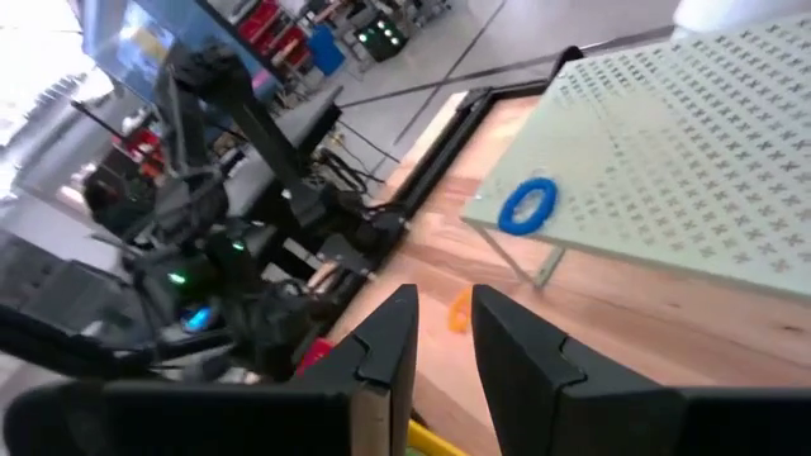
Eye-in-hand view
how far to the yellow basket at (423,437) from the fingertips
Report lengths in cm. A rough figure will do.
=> Roughly 32 centimeters
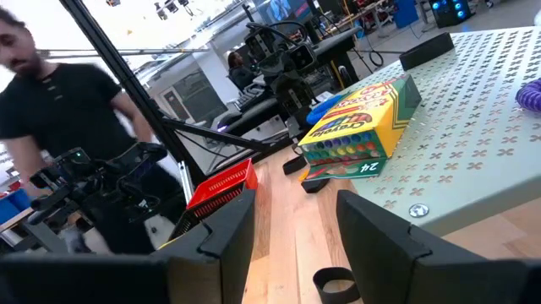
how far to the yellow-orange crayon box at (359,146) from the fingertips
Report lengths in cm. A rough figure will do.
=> Roughly 12 centimeters
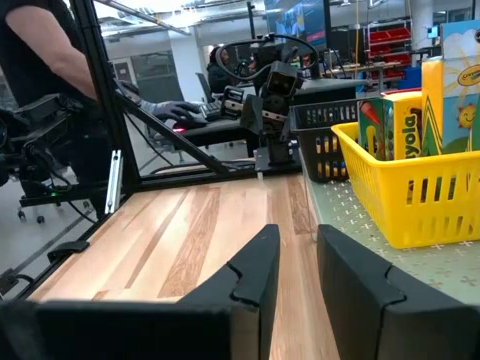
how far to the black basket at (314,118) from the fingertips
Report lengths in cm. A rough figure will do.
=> Roughly 32 centimeters
